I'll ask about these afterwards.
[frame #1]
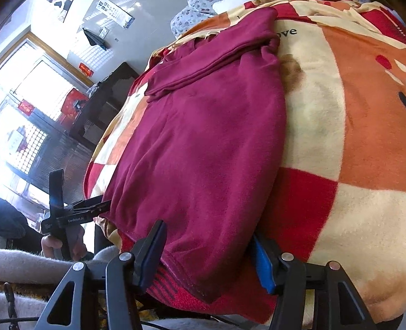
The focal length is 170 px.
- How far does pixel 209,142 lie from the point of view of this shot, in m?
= 0.201
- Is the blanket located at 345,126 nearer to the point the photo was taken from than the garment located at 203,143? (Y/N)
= Y
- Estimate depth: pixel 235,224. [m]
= 0.111
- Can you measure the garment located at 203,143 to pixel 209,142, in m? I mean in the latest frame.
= 0.009
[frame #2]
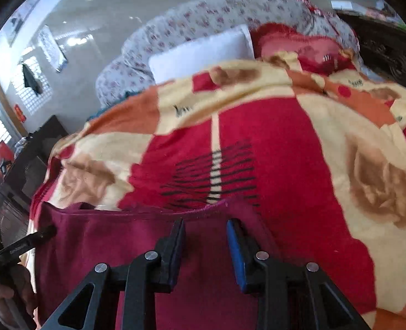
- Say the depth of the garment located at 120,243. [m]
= 0.132
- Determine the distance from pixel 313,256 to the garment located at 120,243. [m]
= 0.168
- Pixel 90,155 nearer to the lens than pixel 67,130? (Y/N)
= Y
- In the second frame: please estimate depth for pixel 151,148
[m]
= 0.278
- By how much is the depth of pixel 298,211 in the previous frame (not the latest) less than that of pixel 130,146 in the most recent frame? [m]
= 0.179
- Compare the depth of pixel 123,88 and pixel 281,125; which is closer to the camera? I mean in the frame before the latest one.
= pixel 281,125
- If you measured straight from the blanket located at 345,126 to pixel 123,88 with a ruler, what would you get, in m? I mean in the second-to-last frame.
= 2.336
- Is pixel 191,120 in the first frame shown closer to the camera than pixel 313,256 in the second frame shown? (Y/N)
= N
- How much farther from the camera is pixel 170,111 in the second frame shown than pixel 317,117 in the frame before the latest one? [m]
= 0.187
